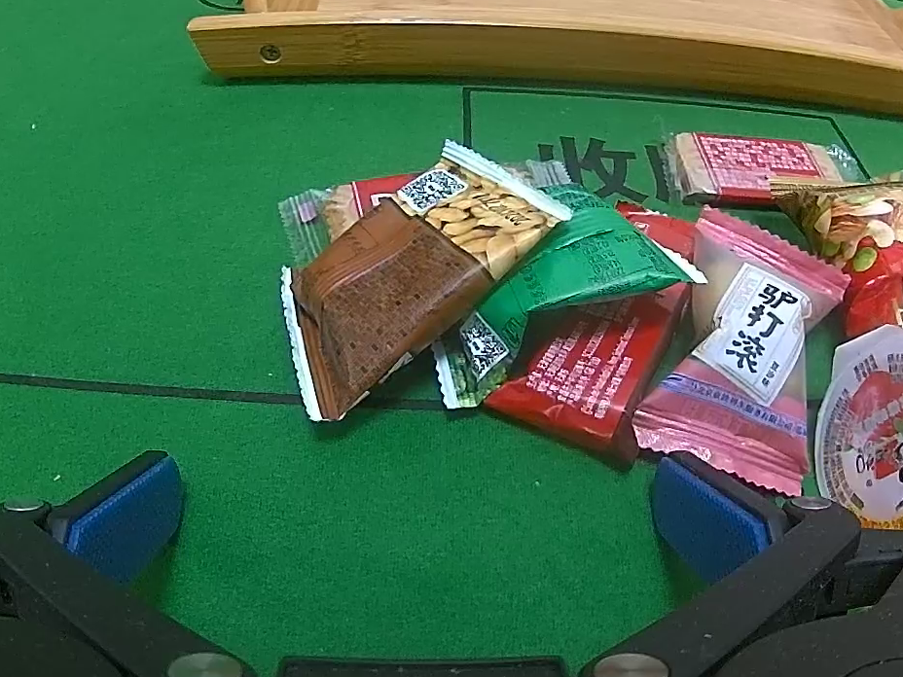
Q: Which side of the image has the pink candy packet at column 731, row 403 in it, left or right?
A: right
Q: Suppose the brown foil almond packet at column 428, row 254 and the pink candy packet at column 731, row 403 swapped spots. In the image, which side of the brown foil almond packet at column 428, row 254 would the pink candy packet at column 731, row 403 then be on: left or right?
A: left
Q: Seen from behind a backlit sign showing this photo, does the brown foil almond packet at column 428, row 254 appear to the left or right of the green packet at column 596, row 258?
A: right
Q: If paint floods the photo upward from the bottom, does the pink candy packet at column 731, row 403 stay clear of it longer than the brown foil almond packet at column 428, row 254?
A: no
